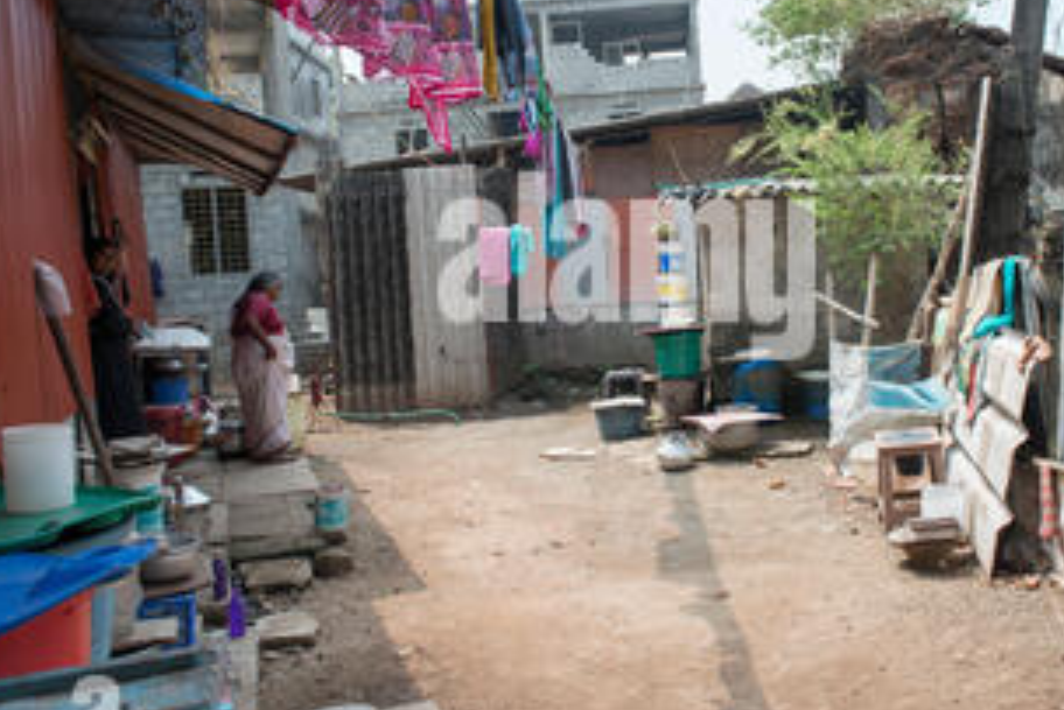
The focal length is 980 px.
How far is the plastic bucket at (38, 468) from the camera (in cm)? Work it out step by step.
Opposite edges: (38, 422), (38, 514)
Real size ≈ 21.2 cm
Apparent size = 514 − 422 = 92 px
Distance from the camera = focal length × real size ÷ apparent size = 980 × 21.2 ÷ 92 = 225.8 cm
